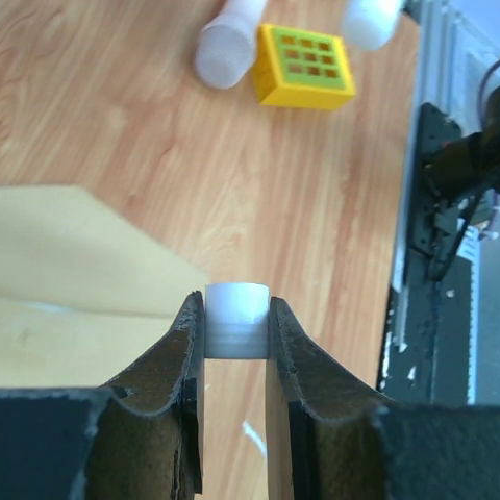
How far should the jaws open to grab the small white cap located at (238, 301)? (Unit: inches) 0.7
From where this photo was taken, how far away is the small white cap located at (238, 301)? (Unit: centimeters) 12.1
